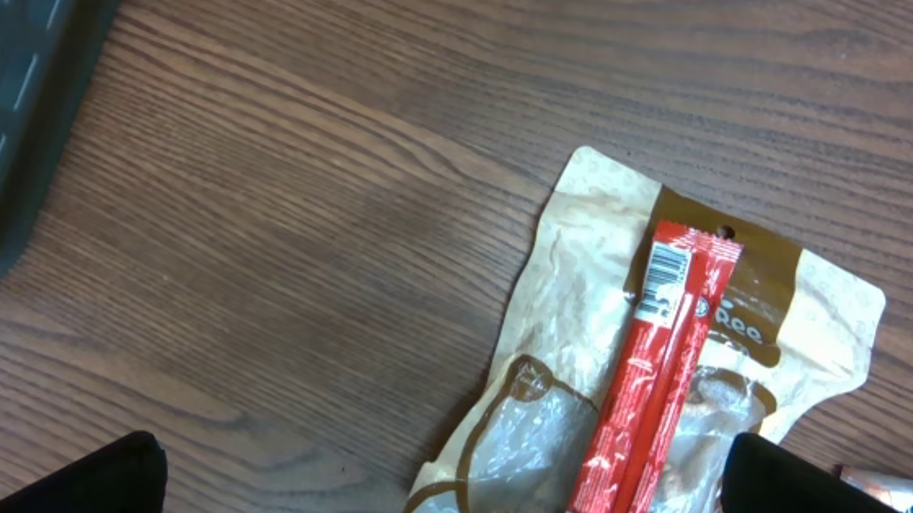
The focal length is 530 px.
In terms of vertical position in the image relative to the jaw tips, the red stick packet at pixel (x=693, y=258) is further up.
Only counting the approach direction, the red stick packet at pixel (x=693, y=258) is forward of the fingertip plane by 125 mm.
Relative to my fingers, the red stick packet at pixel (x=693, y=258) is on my right.
